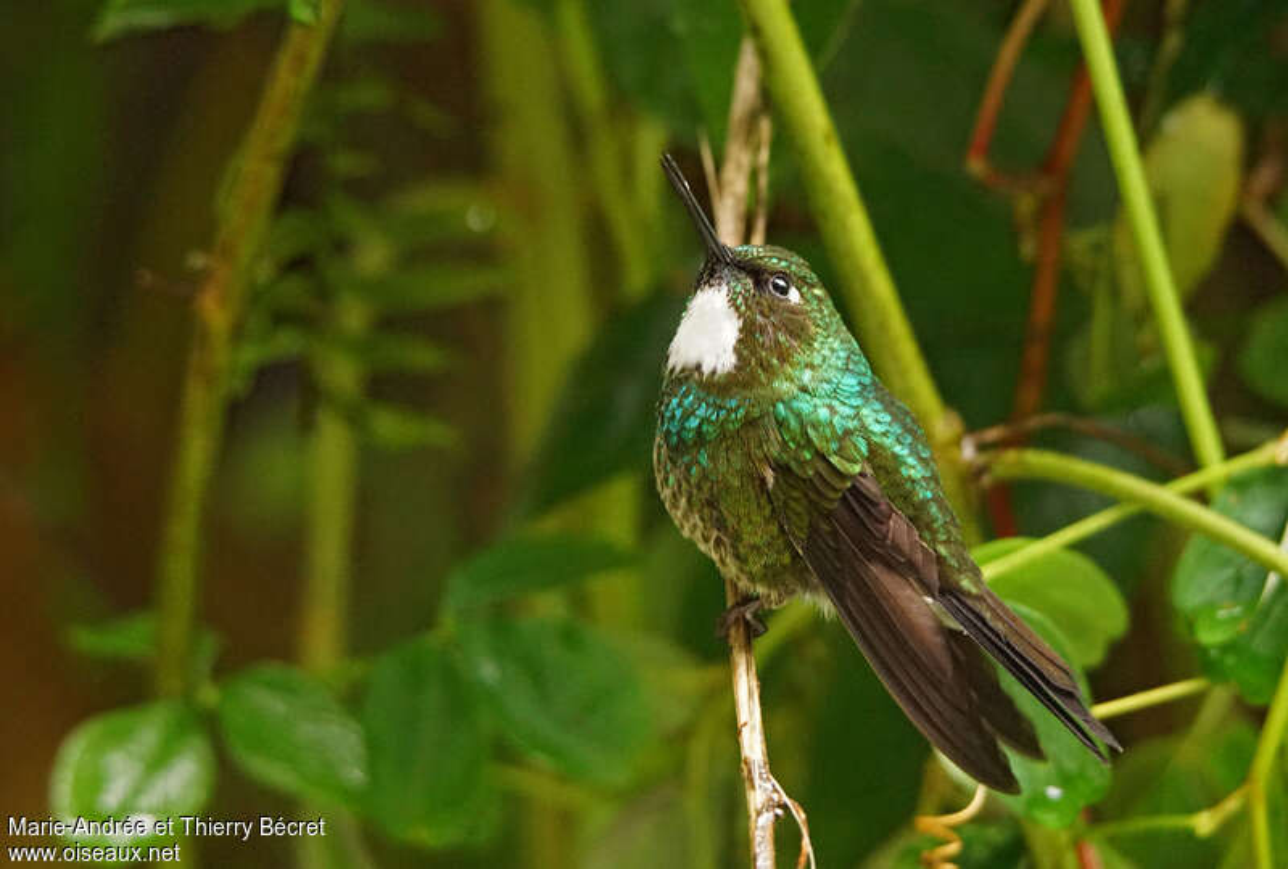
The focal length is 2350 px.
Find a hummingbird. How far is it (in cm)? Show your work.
Pixel: (838, 502)
Edges: (664, 155), (1016, 787)
Size in the image = sqrt((1016 - 664)**2 + (787 - 155)**2) = 723 px
Actual size ~ 9.7 cm
Depth = focal length * actual size / size in the image = 2350 * 9.7 / 723 = 31.5 cm
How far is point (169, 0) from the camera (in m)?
0.343
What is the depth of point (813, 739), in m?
0.394
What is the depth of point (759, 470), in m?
0.318
